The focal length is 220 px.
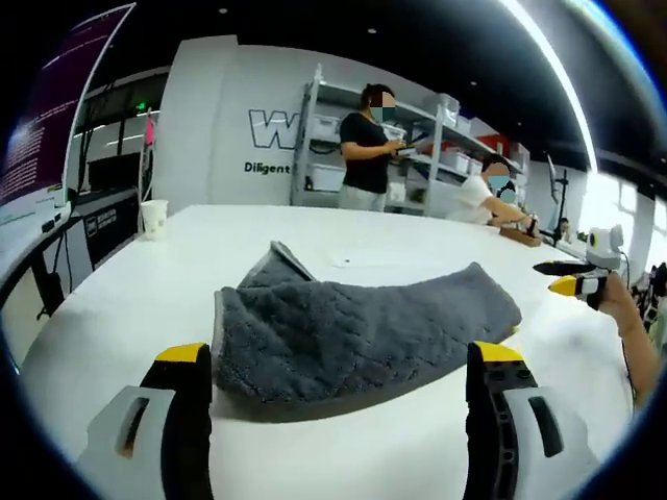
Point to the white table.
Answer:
(396, 447)

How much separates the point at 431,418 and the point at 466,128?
135.45 inches

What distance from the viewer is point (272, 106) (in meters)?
2.076

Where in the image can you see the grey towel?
(354, 333)

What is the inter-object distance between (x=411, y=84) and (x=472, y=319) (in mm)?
3535

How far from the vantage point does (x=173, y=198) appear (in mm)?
1842

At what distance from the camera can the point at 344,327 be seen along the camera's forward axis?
156mm

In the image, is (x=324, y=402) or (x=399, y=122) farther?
(x=399, y=122)

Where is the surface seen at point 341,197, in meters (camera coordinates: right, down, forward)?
(0.018, -0.351, 1.467)

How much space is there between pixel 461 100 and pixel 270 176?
3.323 metres

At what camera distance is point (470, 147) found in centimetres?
276.5

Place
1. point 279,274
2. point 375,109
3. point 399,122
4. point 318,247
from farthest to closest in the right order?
point 399,122, point 375,109, point 318,247, point 279,274

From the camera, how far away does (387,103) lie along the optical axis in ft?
4.196

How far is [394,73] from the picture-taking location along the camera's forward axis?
2352mm

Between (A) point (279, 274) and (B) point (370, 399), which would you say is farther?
(A) point (279, 274)

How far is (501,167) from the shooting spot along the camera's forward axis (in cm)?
120.7

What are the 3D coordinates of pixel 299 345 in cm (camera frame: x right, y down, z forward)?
(-2.7, 6.6, 14.2)

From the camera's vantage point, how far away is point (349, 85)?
2.255 meters

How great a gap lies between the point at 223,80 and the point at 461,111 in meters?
3.797
